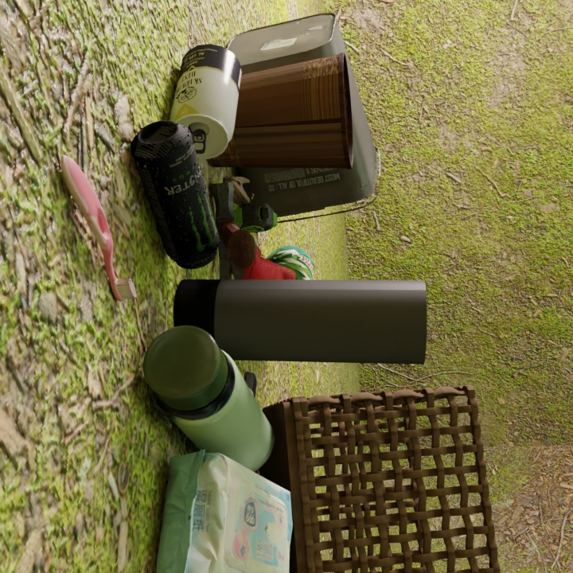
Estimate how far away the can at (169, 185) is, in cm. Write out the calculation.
Opposite edges: (155, 122), (196, 268)
Real size across the view ≈ 13.6 cm
Apparent size = √((196 - 155)² + (268 - 122)²) = 152 px
Focal length ≈ 730 px
Distance = focal length × real size / apparent size = 730 × 13.6 / 152 = 65.3 cm
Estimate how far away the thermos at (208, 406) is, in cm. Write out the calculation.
Opposite edges: (153, 340), (269, 456)
Real size across the view ≈ 15.5 cm
Apparent size = √((269 - 153)² + (456 - 340)²) = 164 px
Distance = focal length × real size / apparent size = 730 × 15.5 / 164 = 69.0 cm
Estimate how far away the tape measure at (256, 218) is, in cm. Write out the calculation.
Opposite edges: (234, 218), (278, 218)
Real size across the view ≈ 5.7 cm
Apparent size = 278 - 234 = 44 px
Distance = focal length × real size / apparent size = 730 × 5.7 / 44 = 94.6 cm
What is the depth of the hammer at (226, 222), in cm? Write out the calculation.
Opposite edges: (225, 180), (236, 278)
Real size across the view ≈ 10.0 cm
Apparent size = √((236 - 225)² + (278 - 180)²) = 99 px
Distance = focal length × real size / apparent size = 730 × 10.0 / 99 = 73.7 cm
